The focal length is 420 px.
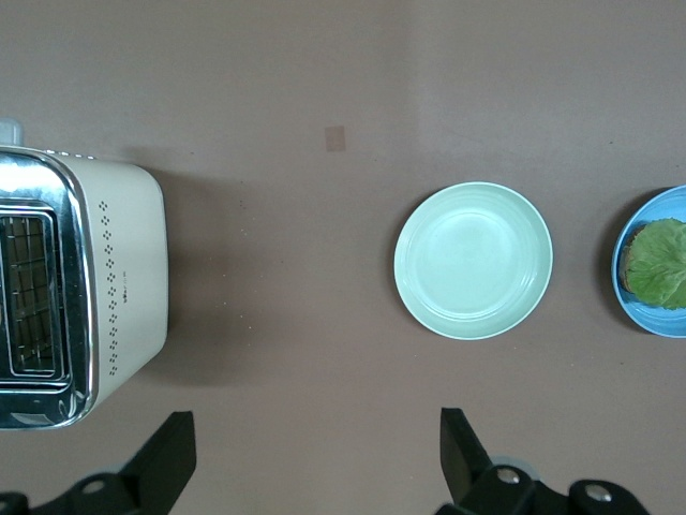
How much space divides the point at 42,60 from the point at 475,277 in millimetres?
588

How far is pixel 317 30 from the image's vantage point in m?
0.49

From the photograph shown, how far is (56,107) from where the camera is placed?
19.58 inches

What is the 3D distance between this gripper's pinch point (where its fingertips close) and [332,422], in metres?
0.44

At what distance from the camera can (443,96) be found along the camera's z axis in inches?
19.89

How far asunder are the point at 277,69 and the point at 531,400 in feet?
1.80

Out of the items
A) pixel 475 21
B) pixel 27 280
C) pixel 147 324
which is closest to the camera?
pixel 27 280

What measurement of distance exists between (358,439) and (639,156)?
52.3cm

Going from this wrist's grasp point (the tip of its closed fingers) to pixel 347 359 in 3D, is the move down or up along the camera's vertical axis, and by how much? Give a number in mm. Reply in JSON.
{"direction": "down", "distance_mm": 69}

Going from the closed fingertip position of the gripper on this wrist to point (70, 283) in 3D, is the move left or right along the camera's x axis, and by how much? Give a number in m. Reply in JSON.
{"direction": "left", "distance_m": 0.223}

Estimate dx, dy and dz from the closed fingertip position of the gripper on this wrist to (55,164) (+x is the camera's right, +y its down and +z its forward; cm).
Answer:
(-22.7, -14.2, 17.1)

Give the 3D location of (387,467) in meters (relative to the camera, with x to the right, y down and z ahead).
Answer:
(0.058, 0.290, 0.585)

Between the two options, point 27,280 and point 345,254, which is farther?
point 345,254

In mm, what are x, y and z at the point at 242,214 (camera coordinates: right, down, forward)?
(-131, -61, 523)

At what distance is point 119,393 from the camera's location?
559mm

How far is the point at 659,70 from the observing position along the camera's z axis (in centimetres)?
50.5

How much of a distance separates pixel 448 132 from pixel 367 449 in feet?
1.44

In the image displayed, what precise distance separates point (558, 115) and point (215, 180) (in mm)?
434

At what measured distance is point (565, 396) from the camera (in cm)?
57.2

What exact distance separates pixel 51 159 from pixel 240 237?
0.23 metres

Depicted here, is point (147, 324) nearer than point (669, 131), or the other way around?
point (147, 324)

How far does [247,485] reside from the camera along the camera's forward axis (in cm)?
58.6

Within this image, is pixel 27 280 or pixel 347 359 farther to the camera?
pixel 347 359

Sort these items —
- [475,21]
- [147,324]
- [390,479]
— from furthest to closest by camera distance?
[390,479] > [475,21] > [147,324]

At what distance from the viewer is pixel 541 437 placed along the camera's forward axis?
58.1 cm

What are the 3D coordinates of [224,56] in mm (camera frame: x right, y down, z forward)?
(-145, -246, 493)

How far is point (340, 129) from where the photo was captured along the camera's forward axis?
509 millimetres
